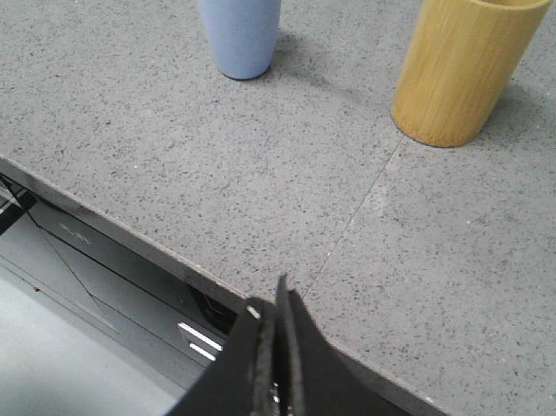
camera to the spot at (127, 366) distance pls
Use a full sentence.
By my estimate, the spot at (127, 366) is 115.1 centimeters from the camera.
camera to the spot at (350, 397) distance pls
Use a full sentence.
By my estimate, the spot at (350, 397) is 7.1 centimeters from the camera.
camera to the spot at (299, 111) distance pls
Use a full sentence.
By my estimate, the spot at (299, 111) is 42.8 centimeters from the camera.
